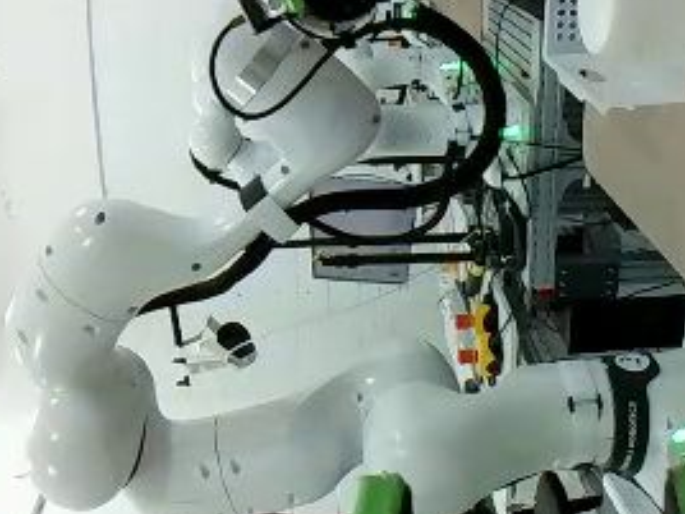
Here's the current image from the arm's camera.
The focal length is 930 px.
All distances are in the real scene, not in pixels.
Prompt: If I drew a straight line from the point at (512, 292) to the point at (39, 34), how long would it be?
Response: ~3.37 m

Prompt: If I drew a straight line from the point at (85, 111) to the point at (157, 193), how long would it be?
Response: ~0.59 m

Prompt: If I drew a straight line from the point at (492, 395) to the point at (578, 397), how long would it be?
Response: ~0.09 m

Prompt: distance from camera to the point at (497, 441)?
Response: Estimated at 0.85 m.

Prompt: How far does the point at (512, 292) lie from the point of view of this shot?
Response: Roughly 2.21 m.

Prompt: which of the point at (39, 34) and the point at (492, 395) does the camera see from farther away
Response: The more distant is the point at (39, 34).

